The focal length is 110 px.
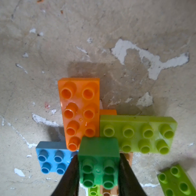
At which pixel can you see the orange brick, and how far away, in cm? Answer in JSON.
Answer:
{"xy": [79, 108], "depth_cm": 8.7}

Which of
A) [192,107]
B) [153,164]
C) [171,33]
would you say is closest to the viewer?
[171,33]

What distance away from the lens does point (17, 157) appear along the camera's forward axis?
0.476 ft

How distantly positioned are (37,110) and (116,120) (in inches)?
3.26

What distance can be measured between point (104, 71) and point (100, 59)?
0.01 m

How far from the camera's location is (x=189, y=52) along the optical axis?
0.09 metres

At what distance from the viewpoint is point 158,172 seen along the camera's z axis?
0.14 metres

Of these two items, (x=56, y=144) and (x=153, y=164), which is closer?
(x=56, y=144)

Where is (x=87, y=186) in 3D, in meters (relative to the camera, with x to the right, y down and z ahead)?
(-0.008, 0.064, 0.086)

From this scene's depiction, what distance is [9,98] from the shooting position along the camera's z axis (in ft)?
0.36

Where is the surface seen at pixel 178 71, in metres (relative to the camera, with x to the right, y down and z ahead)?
(0.069, -0.021, 0.094)

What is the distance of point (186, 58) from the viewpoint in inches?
3.54

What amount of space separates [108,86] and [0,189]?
23.3cm

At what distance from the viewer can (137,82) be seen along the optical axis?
0.326ft

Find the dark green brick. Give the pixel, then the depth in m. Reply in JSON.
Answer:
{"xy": [98, 147], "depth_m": 0.085}

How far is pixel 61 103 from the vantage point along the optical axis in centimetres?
8.6

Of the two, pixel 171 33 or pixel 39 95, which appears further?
pixel 39 95

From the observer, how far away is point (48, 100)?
11.0 cm

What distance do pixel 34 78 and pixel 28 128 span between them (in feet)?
0.19
